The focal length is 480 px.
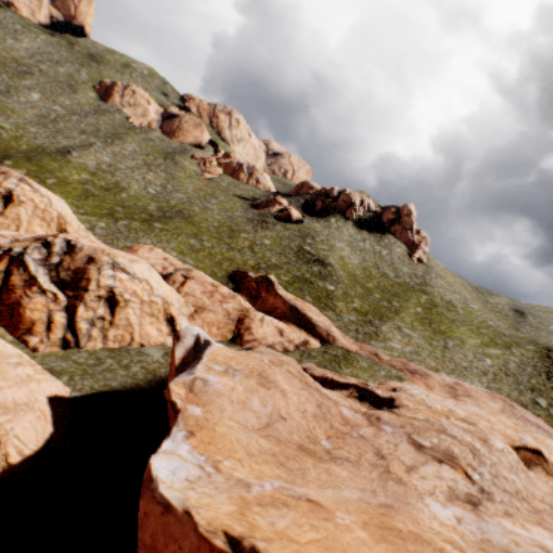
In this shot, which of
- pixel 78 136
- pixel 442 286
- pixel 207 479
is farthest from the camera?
pixel 78 136

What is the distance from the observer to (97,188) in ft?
229

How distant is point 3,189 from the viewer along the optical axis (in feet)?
151

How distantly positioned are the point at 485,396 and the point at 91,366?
31.4 meters

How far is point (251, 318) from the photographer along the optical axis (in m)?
42.3

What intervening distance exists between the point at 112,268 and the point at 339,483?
26165 mm

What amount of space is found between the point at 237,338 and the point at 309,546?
30.1 meters

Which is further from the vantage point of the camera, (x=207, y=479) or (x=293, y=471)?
(x=293, y=471)

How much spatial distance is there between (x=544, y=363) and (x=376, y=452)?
40.5 meters

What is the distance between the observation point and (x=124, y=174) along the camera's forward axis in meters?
77.9

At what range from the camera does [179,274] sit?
153ft

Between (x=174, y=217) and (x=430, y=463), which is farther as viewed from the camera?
(x=174, y=217)

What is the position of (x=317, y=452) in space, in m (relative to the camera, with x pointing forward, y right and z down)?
(20.52, 1.90, 7.79)

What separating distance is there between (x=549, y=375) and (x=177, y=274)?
133 feet

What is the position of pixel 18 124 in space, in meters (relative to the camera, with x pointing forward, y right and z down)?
(80.67, -38.39, -22.93)

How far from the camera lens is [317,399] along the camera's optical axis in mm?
24221

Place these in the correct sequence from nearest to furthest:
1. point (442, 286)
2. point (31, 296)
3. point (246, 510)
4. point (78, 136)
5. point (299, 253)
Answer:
1. point (246, 510)
2. point (31, 296)
3. point (299, 253)
4. point (442, 286)
5. point (78, 136)

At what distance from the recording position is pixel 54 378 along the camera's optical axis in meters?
30.0

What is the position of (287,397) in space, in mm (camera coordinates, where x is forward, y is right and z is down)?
(23664, 696, 6108)

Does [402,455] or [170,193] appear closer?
[402,455]

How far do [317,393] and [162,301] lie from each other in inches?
737

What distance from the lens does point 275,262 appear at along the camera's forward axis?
62758 millimetres

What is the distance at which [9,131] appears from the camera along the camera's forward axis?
3032 inches
